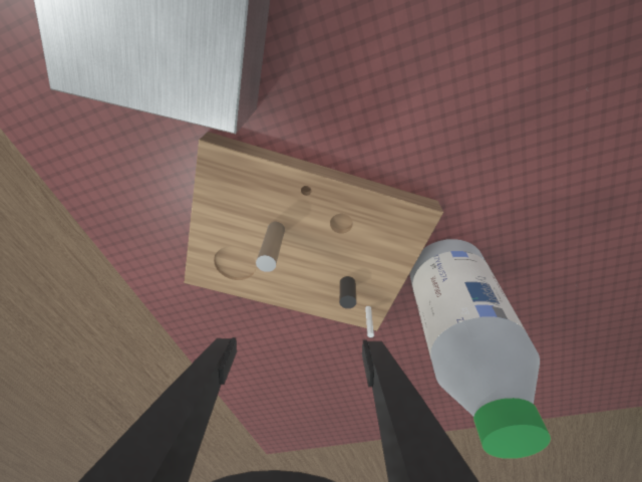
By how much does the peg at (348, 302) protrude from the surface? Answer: approx. 2 cm
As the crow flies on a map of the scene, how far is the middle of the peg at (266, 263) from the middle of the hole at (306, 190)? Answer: approx. 4 cm
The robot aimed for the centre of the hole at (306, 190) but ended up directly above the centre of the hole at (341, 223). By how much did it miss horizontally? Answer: approx. 3 cm
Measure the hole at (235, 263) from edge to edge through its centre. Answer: approx. 3 cm
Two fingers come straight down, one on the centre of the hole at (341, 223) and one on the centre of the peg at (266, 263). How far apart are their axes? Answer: approx. 4 cm
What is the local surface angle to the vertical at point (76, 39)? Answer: approx. 90 degrees
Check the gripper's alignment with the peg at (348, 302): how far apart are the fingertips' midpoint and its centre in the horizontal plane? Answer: approx. 5 cm
